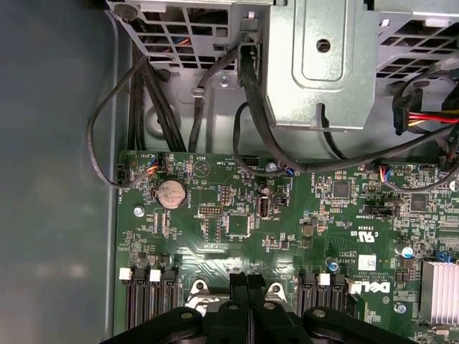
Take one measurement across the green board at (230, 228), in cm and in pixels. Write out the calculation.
True span ~ 22.9 cm
Edges: (117, 210), (425, 259)
Span in pixels = sqrt((425 - 117)**2 + (259 - 210)**2) = 312 px
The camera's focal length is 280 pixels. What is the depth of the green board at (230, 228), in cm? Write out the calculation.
Distance = focal length * true span / span in pixels = 280 * 22.9 / 312 = 20.6 cm
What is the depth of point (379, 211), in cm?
20.1
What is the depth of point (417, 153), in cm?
22.2
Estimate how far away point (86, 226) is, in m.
0.169
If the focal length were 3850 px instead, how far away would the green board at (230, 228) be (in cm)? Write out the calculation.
Distance = focal length * true span / span in pixels = 3850 * 22.9 / 312 = 282.6 cm
